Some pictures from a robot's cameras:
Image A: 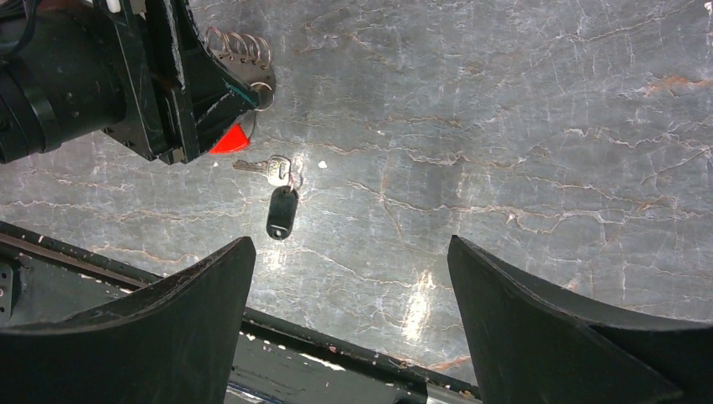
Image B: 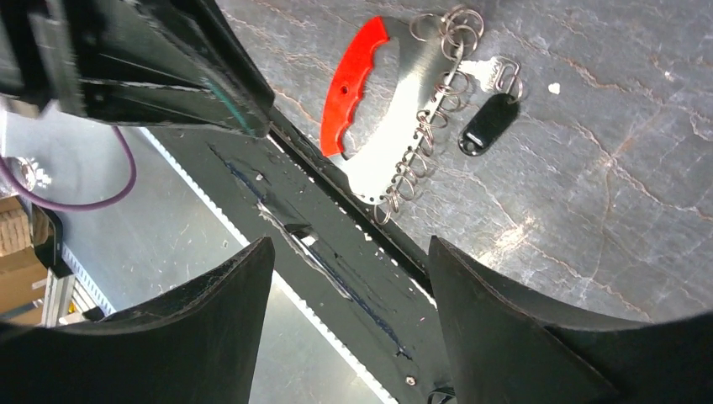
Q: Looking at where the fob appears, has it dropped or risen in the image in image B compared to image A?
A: risen
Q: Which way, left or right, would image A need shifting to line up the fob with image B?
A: right
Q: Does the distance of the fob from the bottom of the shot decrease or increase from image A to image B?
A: increase
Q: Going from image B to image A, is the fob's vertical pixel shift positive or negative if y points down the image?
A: positive
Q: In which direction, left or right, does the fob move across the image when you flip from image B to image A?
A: left
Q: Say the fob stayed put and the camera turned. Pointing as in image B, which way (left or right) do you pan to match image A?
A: right
